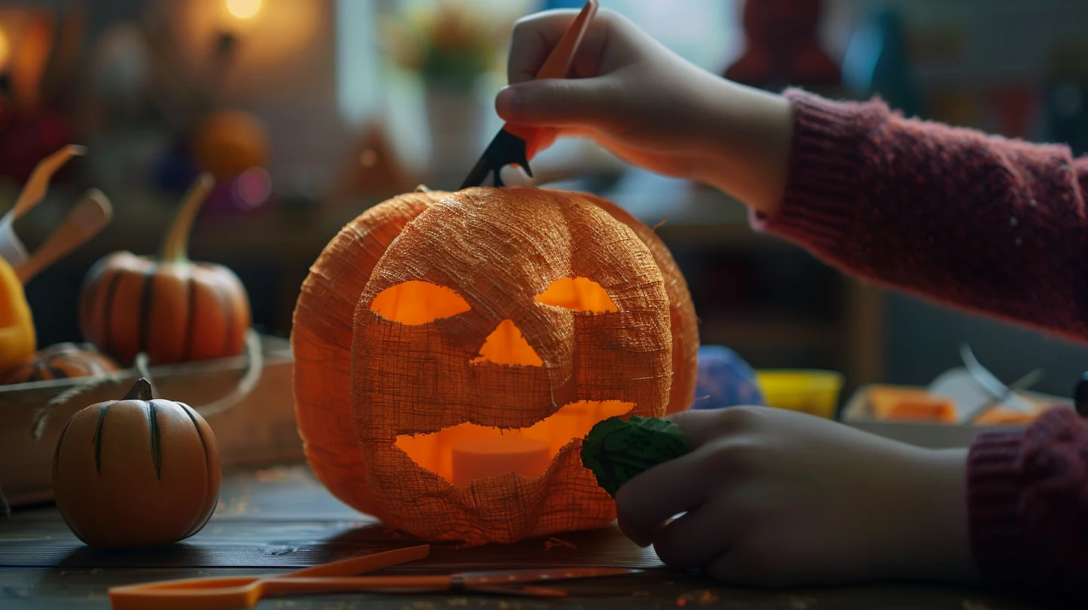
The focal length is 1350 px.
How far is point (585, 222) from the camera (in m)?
0.668
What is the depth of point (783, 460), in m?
0.582
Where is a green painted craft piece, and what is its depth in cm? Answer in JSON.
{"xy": [630, 448], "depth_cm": 59.0}
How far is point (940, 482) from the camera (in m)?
0.580
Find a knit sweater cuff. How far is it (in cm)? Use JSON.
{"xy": [997, 505], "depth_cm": 56.6}
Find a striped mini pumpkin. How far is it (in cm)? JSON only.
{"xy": [164, 300], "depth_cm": 86.1}
